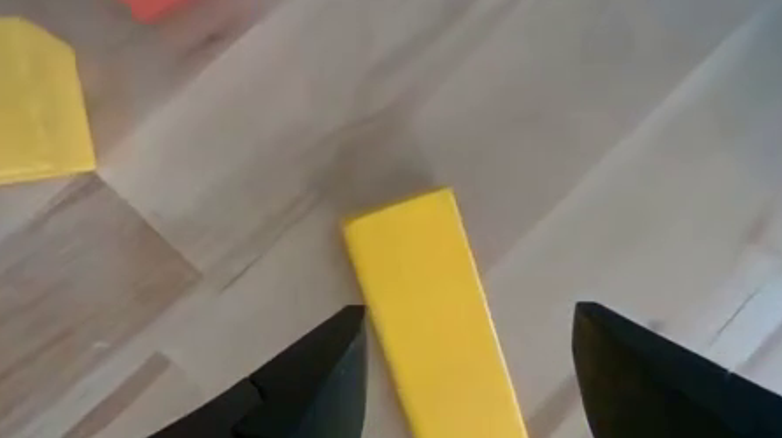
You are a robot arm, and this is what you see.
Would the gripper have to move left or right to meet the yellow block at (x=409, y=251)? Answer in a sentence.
In the photo, the yellow block at (x=409, y=251) is found to the left of the gripper.
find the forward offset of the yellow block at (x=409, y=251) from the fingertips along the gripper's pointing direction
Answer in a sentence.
For the fingertips to be even with the yellow block at (x=409, y=251), the arm must advance 0.037 metres.
